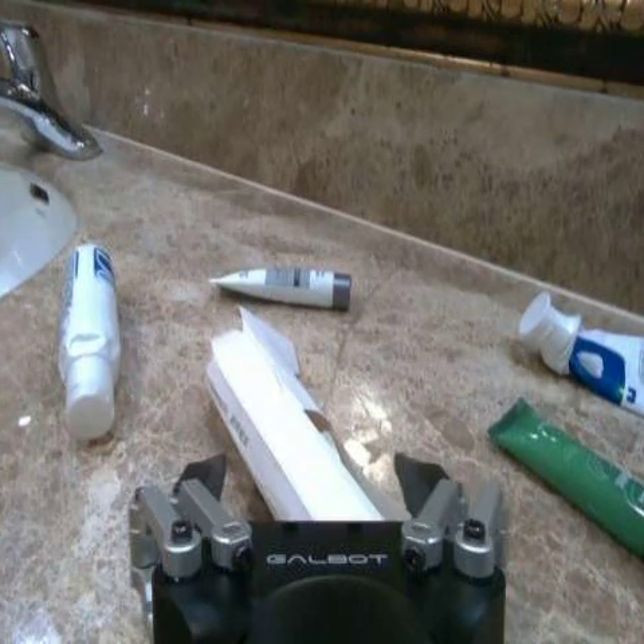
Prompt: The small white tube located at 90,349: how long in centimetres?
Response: It comes to about 12.8 cm.

